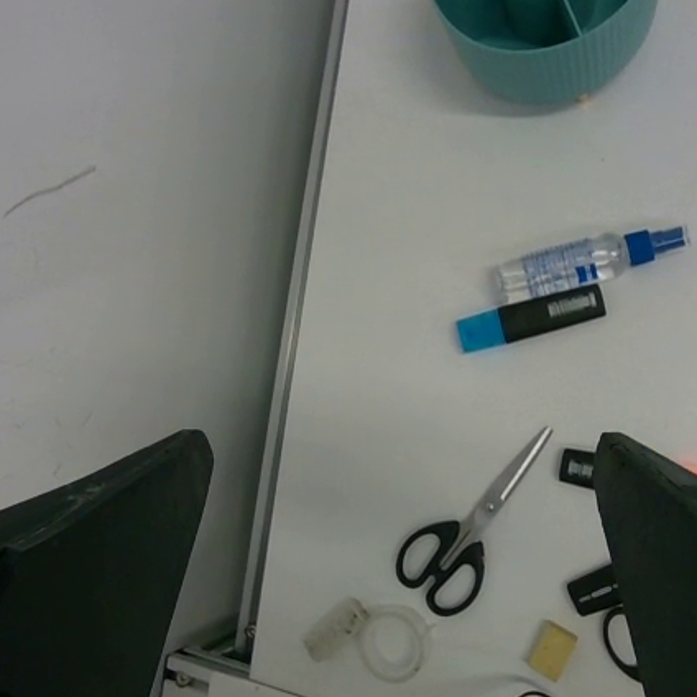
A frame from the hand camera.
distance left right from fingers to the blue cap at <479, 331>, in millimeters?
right 46 mm
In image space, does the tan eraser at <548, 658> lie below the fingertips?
yes
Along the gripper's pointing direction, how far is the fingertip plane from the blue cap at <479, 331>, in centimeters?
23.5 cm
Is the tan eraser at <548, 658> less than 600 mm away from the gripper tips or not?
yes
